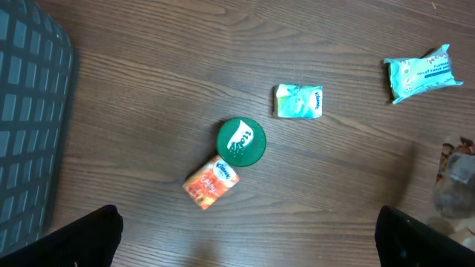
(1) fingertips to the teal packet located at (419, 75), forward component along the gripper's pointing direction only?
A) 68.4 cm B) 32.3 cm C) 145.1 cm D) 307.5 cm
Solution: B)
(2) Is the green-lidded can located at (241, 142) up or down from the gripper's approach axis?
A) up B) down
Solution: B)
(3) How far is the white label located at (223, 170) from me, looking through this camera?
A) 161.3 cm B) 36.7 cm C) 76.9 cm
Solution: B)
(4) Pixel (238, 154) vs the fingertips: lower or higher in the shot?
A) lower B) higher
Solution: B)
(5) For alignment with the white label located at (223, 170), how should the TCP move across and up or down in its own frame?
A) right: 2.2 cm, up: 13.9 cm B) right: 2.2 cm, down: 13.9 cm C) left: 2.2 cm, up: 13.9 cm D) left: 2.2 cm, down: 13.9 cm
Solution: D)
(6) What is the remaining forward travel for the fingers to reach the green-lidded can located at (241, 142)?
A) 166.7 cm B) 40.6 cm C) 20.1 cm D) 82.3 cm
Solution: C)
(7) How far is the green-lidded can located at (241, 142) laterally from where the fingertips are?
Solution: Right: 0.5 cm
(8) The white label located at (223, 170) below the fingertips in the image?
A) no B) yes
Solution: A)
